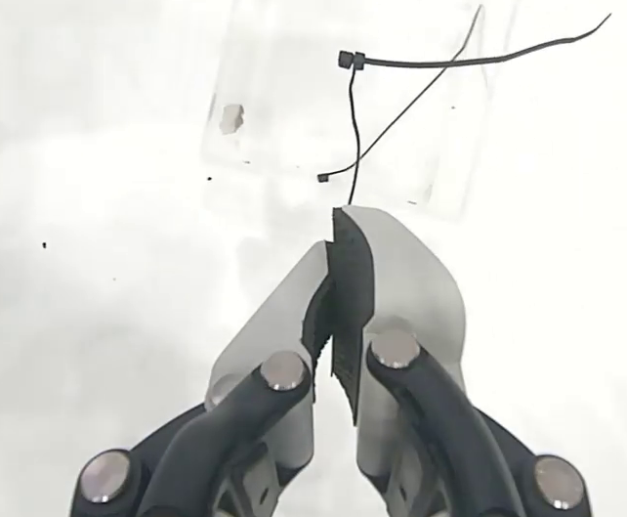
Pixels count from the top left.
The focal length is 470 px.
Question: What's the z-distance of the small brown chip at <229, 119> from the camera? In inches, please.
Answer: 7.8 in

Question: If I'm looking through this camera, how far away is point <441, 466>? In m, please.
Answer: 0.071 m

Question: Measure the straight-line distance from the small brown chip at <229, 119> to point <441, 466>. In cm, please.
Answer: 16.3 cm

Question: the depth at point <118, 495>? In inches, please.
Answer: 2.9 in

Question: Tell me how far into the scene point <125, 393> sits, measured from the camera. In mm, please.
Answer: 220 mm

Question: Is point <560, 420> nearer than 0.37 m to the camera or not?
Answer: yes

